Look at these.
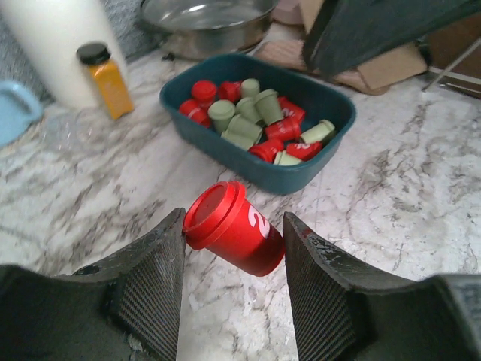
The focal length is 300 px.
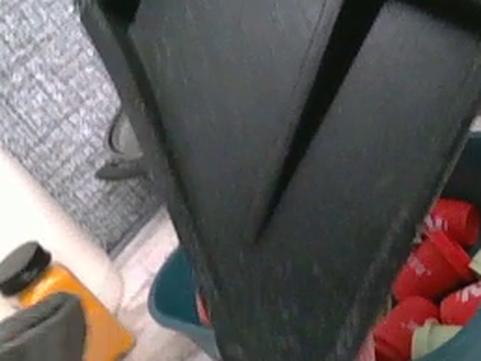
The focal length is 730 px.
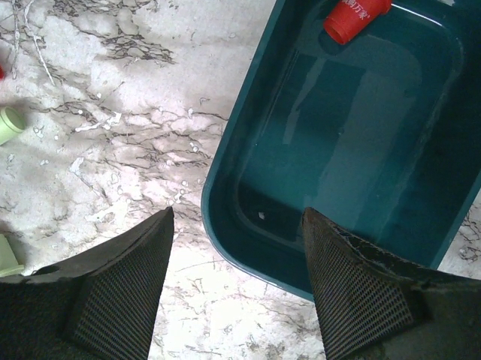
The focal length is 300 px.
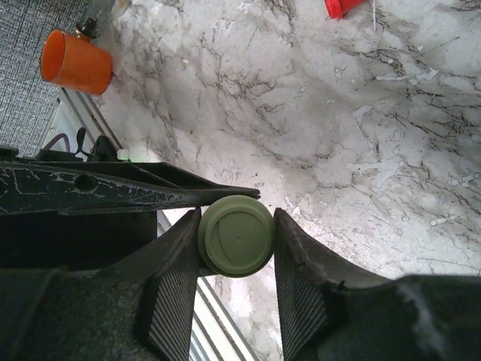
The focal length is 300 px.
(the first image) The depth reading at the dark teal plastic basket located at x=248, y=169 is 34 centimeters.
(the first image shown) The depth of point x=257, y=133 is 39 centimeters.
